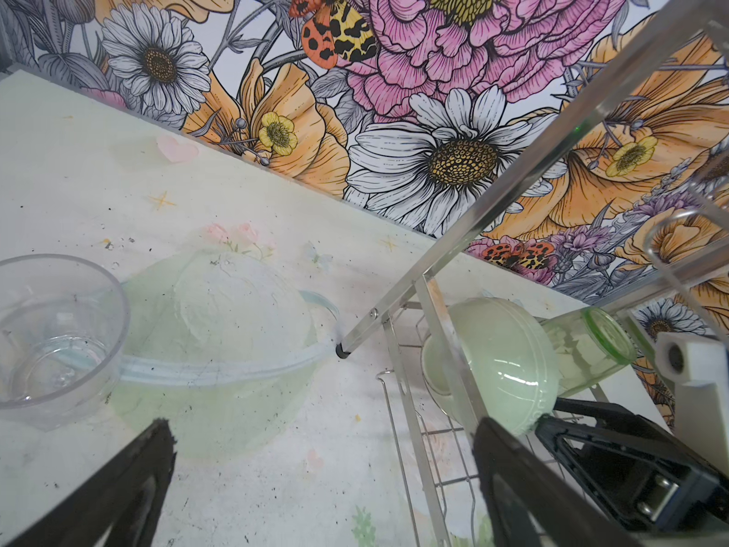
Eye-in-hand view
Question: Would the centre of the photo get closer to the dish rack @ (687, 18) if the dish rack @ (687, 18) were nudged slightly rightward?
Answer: no

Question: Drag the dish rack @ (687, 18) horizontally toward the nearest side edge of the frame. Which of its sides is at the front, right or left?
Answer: right

